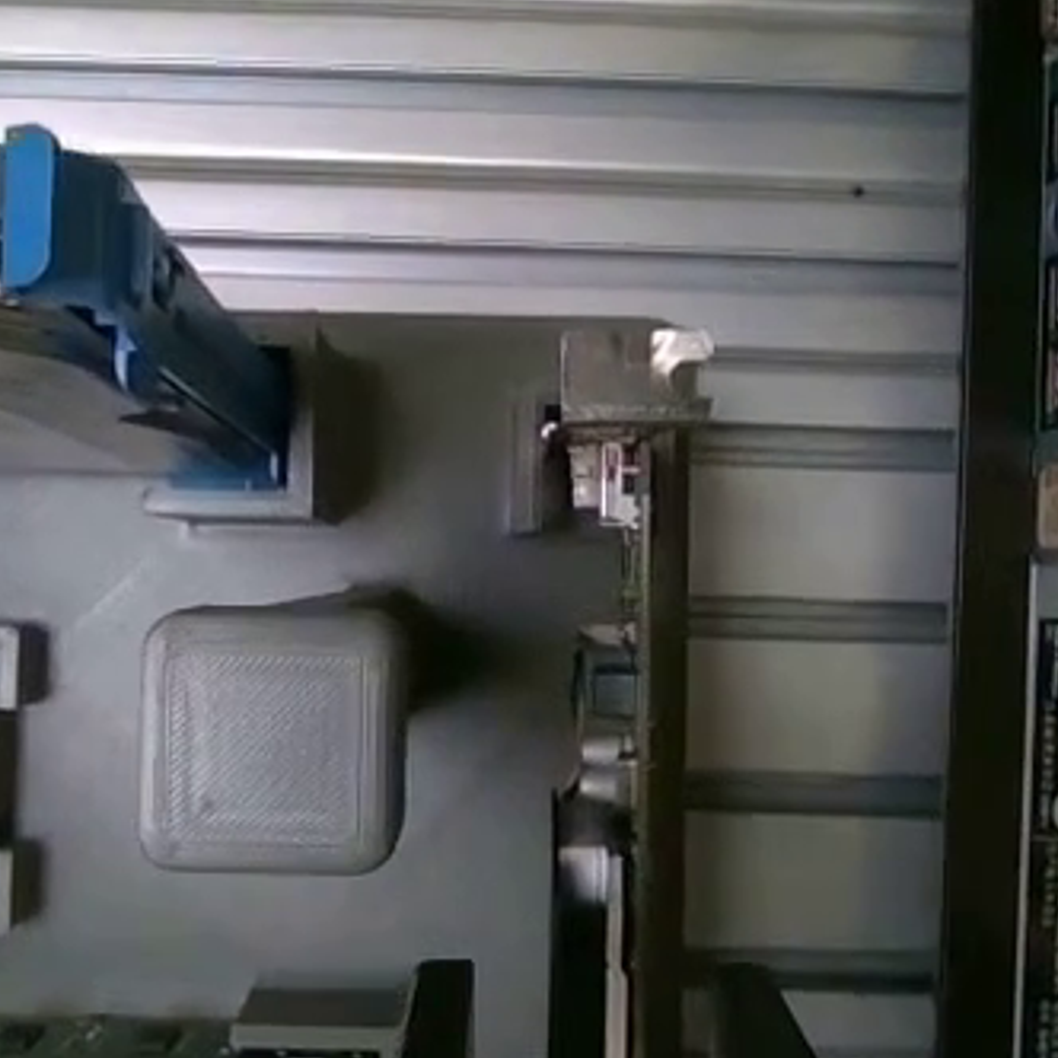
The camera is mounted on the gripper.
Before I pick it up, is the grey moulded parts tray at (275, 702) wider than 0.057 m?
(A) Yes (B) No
B
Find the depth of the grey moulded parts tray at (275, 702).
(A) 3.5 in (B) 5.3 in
B
